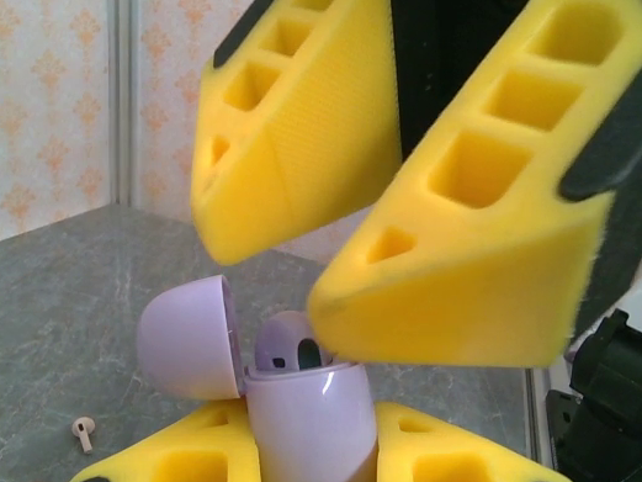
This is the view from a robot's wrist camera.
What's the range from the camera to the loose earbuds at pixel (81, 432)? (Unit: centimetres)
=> 37
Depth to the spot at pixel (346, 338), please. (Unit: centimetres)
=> 7
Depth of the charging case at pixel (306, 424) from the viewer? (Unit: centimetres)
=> 7
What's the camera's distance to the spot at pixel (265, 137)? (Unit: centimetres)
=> 8
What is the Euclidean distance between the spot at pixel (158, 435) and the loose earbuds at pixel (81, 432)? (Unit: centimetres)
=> 36
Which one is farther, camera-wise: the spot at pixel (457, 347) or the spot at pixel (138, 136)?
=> spot at pixel (138, 136)
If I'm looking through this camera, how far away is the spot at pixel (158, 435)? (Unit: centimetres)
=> 7
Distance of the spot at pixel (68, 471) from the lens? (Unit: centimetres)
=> 35
